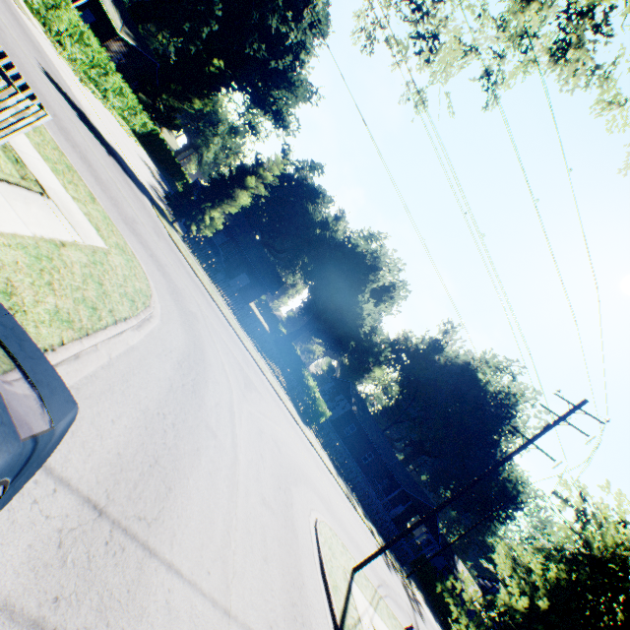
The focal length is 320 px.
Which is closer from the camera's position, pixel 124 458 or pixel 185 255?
pixel 124 458

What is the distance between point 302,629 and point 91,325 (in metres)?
7.21

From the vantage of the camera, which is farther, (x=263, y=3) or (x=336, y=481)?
(x=263, y=3)

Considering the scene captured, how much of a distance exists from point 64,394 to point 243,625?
472cm

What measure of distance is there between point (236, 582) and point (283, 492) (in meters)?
5.20

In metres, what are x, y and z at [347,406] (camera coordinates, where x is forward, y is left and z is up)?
(42.12, -4.41, -12.18)

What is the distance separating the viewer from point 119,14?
31.7 metres

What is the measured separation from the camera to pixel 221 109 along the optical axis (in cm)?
7831

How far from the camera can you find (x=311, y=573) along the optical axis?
851 cm

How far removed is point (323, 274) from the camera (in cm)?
4475

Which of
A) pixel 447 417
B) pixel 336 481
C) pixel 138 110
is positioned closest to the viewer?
pixel 336 481

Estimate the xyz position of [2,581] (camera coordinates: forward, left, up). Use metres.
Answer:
(2.50, 2.48, -2.11)

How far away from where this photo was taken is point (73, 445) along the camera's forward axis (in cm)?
386

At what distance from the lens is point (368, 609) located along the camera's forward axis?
1105 centimetres

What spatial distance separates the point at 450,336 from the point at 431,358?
23.3ft

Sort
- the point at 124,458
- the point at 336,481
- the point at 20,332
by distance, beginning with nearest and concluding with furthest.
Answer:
the point at 20,332 < the point at 124,458 < the point at 336,481

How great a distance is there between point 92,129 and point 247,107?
43421 millimetres

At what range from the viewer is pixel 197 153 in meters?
77.5

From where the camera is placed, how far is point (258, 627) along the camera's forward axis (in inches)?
200

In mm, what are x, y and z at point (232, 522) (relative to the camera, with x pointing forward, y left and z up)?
(6246, 1630, -4109)

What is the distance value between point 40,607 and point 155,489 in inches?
83.2

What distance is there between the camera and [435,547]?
5369 centimetres

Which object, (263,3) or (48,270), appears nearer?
(48,270)
